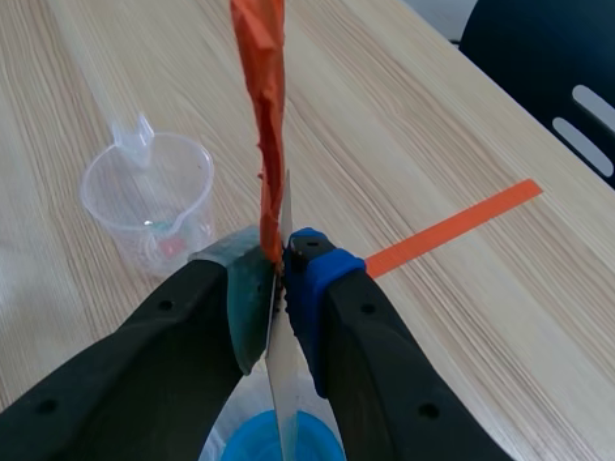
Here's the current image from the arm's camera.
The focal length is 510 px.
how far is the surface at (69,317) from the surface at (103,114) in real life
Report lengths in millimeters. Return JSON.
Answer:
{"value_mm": 225}
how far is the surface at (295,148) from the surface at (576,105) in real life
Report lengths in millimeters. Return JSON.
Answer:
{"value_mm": 406}
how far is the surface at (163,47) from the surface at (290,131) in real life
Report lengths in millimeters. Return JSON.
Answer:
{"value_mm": 194}
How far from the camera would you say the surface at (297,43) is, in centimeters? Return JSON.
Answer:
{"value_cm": 59}
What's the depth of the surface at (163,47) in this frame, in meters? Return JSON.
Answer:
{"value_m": 0.59}
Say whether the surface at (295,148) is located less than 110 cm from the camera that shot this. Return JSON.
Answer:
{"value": true}
